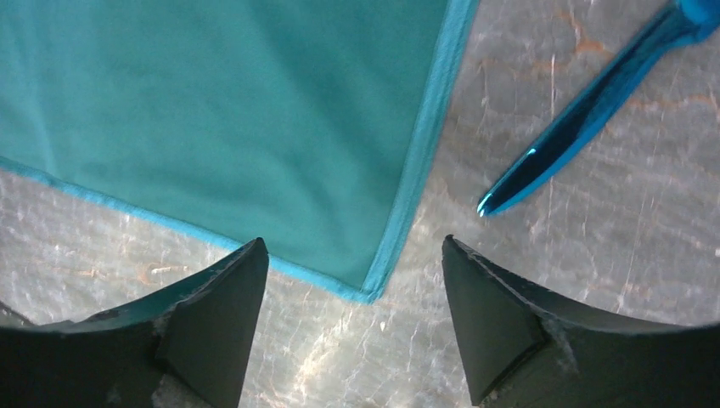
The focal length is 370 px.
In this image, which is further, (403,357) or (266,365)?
(266,365)

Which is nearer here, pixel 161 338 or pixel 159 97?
pixel 161 338

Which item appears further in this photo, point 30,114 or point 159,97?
point 30,114

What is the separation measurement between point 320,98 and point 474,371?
138mm

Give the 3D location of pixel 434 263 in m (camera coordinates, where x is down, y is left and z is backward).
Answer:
(0.032, -0.042, -0.204)

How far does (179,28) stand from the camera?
18.8 centimetres

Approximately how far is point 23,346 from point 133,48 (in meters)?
0.203

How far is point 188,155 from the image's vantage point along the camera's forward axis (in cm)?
21.7

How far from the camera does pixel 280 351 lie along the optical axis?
0.863 ft

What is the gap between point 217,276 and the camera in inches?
4.02

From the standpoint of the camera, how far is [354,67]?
17.4 cm

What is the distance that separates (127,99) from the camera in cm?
21.3

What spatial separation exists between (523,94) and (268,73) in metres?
0.122

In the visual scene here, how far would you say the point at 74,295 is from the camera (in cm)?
30.1

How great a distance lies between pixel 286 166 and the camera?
20.3 cm

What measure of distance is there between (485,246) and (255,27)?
6.30 inches

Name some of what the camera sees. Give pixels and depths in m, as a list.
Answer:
- blue knife [586, 110]: 0.154 m

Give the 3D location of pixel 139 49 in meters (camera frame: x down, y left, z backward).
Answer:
(-0.085, 0.119, -0.199)
